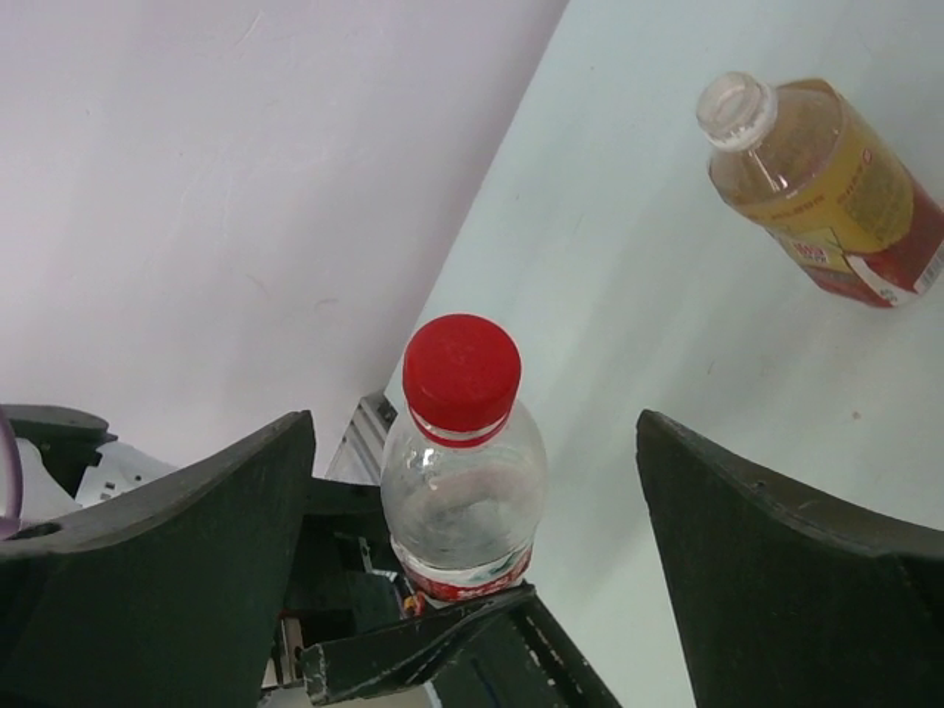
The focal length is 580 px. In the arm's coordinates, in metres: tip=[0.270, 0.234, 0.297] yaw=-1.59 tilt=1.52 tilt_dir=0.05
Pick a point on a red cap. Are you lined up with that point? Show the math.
Red cap: pixel (437, 376)
Spot straight below the gripper: (905, 579)
Gap right in the image ≈ -0.008 m
Gap up in the image ≈ 0.016 m
Image right, in the arm's axes = (cos(yaw), sin(yaw)) = (cos(-1.59), sin(-1.59)) = (-0.019, -1.000)
Image up, in the arm's axes = (-sin(yaw), cos(yaw)) = (1.000, -0.019)
Move = gap right · image right + gap up · image up = -0.008 · (-0.019, -1.000) + 0.016 · (1.000, -0.019) = (0.016, 0.008) m
New position = tip + move = (0.270, 0.234) + (0.016, 0.008) = (0.286, 0.242) m
Distance to move = √(0.016² + 0.008²) = 0.018 m
Lined up (within 0.02 m)? 0.018 < 0.02, so yes
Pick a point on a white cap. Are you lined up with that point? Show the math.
White cap: pixel (735, 111)
Spot straight below the gripper: (905, 579)
Gap right in the image ≈ 0.060 m (measured parallel to the ground, though from here the point appears left of the landing spot)
Gap up in the image ≈ 0.157 m
Image right, in the arm's axes = (cos(yaw), sin(yaw)) = (cos(-1.59), sin(-1.59)) = (-0.019, -1.000)
Image up, in the arm's axes = (-sin(yaw), cos(yaw)) = (1.000, -0.019)
Move = gap right · image right + gap up · image up = 0.060 · (-0.019, -1.000) + 0.157 · (1.000, -0.019) = (0.156, -0.063) m
New position = tip + move = (0.270, 0.234) + (0.156, -0.063) = (0.426, 0.171) m
Distance to move = √(0.156² + (-0.063)²) = 0.168 m
Lined up (within 0.02 m)? 0.168 ≥ 0.02, so no
